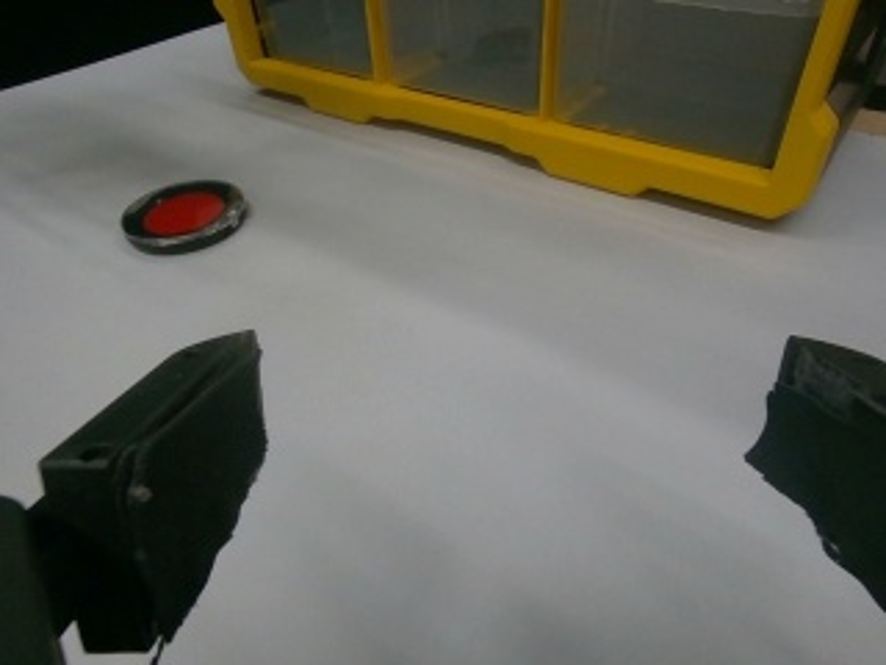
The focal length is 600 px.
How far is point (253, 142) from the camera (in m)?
0.386
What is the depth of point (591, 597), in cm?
15.6
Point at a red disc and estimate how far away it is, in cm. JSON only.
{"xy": [186, 211], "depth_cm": 30.5}
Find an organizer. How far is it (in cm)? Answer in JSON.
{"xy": [688, 98], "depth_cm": 27.6}
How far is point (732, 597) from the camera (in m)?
0.154
